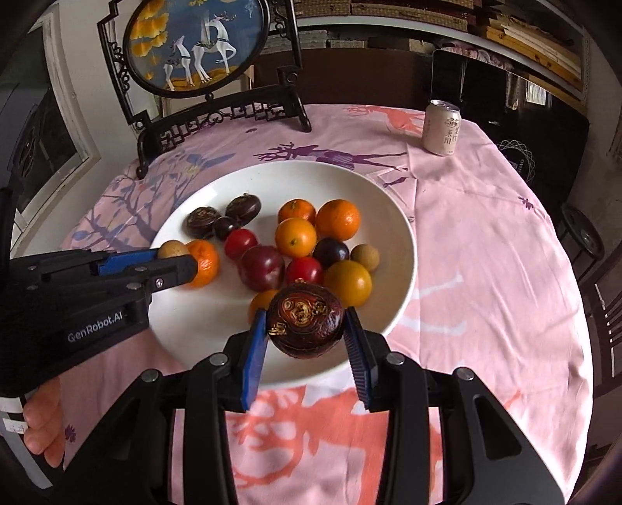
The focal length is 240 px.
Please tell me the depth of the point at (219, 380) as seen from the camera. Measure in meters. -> 0.068
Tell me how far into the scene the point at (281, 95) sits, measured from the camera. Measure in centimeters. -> 42.7
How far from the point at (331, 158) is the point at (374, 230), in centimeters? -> 16.8
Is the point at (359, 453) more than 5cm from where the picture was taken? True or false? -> true
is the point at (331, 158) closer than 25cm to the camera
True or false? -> false
